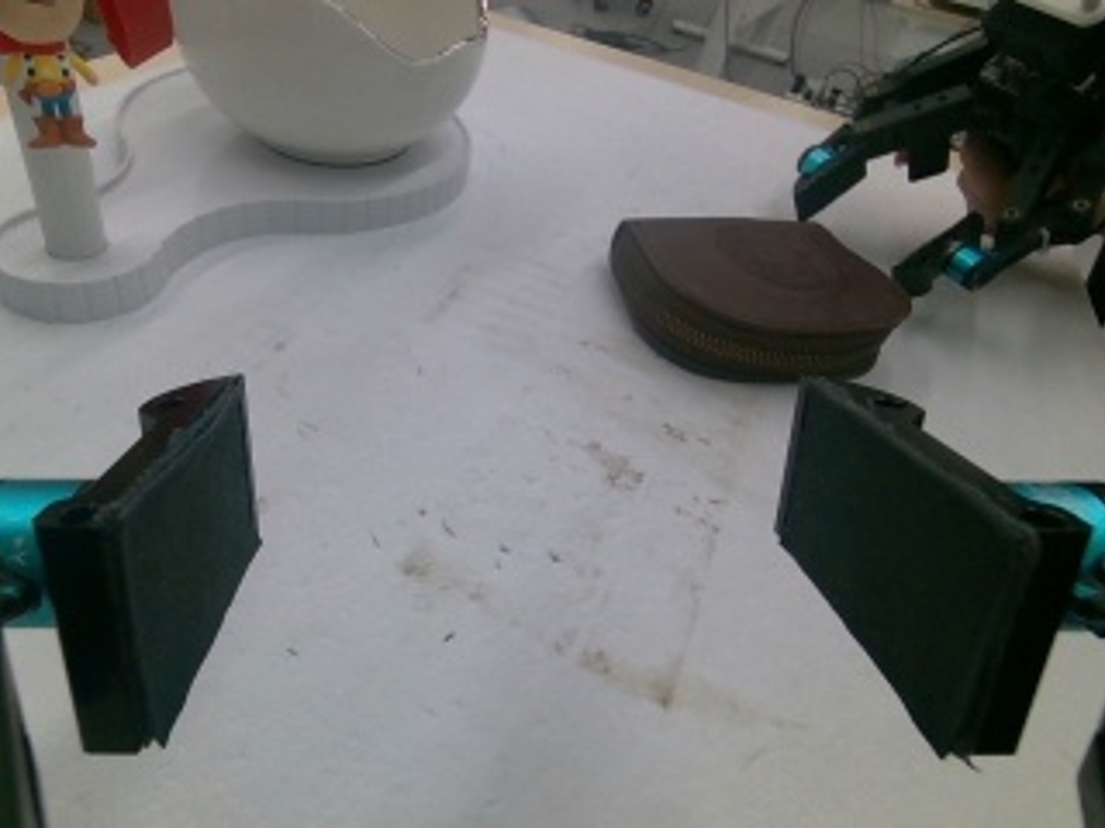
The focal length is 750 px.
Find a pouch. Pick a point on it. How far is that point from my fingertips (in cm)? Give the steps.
Where the fingertips would meet: at (520, 456), depth ≈ 11.2 cm
Pouch: at (761, 301), depth ≈ 27.1 cm
Forward = object depth - fingertip depth = 27.1 - 11.2 = 15.9 cm
Right of the fingertips ≈ 10.3 cm
Down from the fingertips ≈ -4.7 cm
Straight-line distance = √(forward² + right² + down²) = √(15.9² + 10.3² + (-4.7)²) = 19.5 cm
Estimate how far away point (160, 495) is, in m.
0.075
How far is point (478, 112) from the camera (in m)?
0.457
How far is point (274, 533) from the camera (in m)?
0.194
